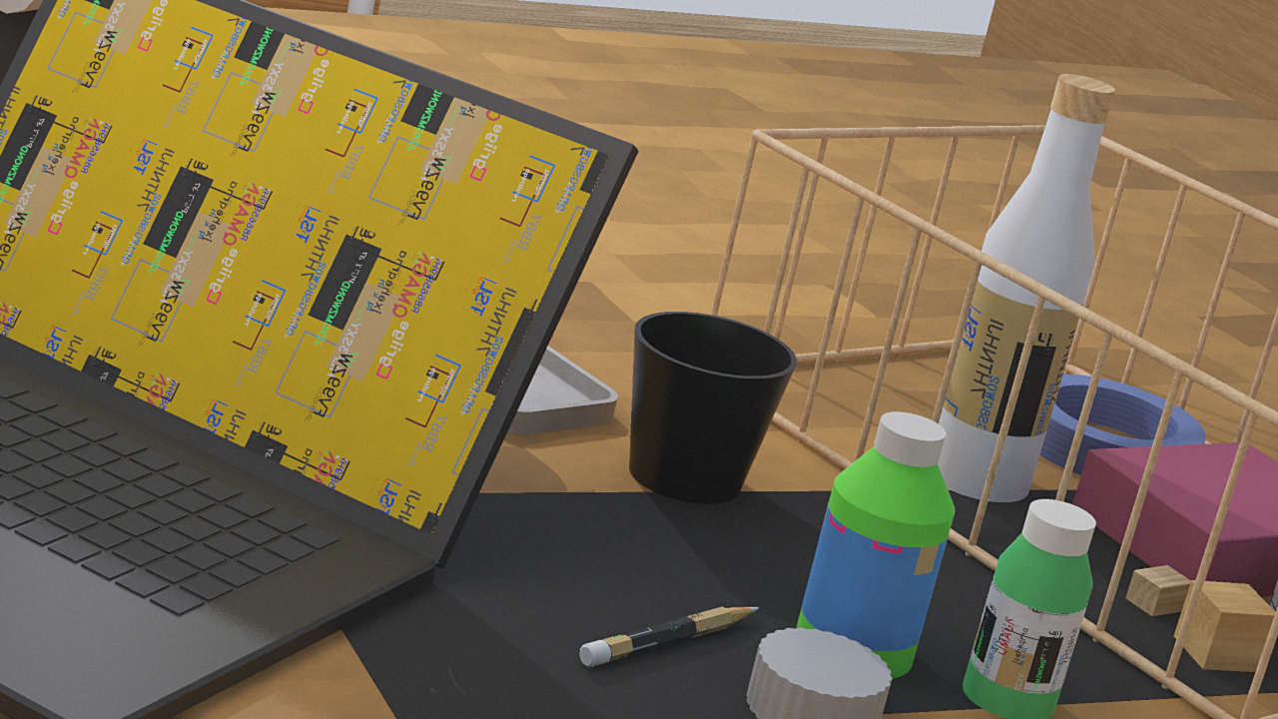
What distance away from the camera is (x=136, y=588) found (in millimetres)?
1020

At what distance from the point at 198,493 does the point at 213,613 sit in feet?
0.37

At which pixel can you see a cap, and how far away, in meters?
(817,677), 1.046 meters

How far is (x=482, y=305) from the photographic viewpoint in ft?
3.70

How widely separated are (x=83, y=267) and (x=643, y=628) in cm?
34.5

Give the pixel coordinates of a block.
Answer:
(1227, 627)

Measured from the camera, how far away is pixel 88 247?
121.1 centimetres

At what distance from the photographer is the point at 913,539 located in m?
1.08

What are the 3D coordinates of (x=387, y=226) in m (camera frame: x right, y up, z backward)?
(-0.119, 0.063, -1.155)

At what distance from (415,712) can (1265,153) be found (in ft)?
4.70

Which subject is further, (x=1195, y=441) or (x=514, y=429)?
(x=1195, y=441)

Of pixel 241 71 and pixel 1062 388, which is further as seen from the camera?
pixel 1062 388

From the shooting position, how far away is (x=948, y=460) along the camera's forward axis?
133.3 cm

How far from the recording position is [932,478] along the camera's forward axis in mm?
1089

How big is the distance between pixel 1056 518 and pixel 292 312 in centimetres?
37.1

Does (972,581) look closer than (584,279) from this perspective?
Yes

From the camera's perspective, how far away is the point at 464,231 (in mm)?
1141

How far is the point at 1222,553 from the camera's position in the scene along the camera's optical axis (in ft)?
4.12

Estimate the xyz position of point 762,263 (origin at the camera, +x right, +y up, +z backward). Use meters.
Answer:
(0.083, 0.064, -1.633)
